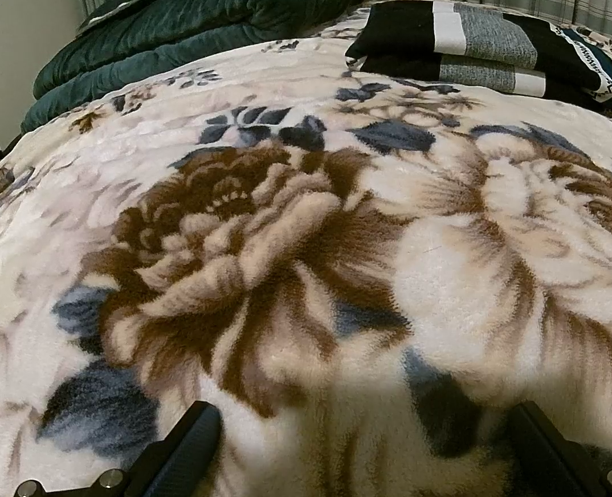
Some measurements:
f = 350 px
(1) Compute the depth of the point at (593, 122) in camera coordinates.
[a] 0.424 m
[b] 0.214 m
Solution: [b] 0.214 m
(2) Tell me how far into the scene the floral blanket at (302, 256) sits, measured from the camera.
[a] 0.220 m
[b] 0.128 m
Solution: [b] 0.128 m
(3) Camera-to-point at (199, 162) range?
[a] 0.196 m
[b] 0.027 m
[c] 0.053 m
[d] 0.102 m
Solution: [a] 0.196 m
(4) how much behind the point at (481, 278) is the point at (320, 142)
[a] 0.039 m
[b] 0.057 m
[c] 0.083 m
Solution: [c] 0.083 m
(5) Which is the more distant of the point at (173, 372) and the point at (325, 100)?
[a] the point at (173, 372)
[b] the point at (325, 100)
Solution: [b] the point at (325, 100)
(6) From the camera, how far is the point at (460, 459)?
[a] 0.015 m
[b] 0.033 m
[c] 0.072 m
Solution: [c] 0.072 m
